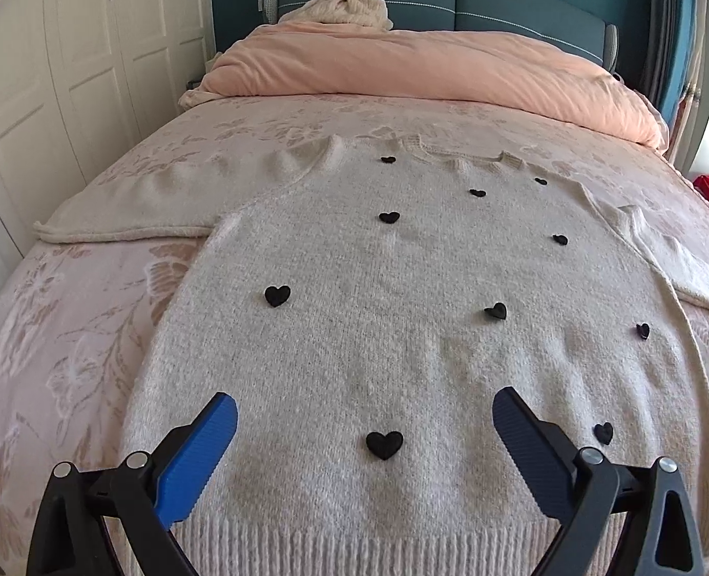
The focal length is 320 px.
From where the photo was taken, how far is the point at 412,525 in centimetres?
12.8

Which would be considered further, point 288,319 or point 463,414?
point 288,319

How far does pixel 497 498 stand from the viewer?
0.438 ft

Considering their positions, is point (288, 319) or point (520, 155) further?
point (520, 155)

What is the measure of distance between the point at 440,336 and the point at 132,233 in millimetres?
332

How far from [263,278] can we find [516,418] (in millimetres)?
214

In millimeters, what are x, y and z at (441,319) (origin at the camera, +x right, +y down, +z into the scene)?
(64, 23, 224)

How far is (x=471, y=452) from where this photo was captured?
0.156m

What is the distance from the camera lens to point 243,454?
0.156 meters

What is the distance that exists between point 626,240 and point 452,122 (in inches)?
15.65

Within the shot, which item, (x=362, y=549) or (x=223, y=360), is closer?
(x=362, y=549)

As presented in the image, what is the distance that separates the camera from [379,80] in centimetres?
65.9

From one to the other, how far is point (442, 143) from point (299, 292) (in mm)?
373

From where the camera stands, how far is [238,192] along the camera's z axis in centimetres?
34.3

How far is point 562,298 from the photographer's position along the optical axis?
0.779ft

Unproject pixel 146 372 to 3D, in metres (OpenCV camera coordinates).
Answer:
(-0.150, 0.059, 0.186)

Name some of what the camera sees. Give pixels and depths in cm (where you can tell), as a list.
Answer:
- cream knit sweater (390, 336): 21.5 cm
- pink floral bedspread (72, 325)
- teal headboard (517, 3)
- ribbed hem (363, 555): 11.8 cm
- folded pink duvet (441, 74): 64.5 cm

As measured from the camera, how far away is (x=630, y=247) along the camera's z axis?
300 millimetres
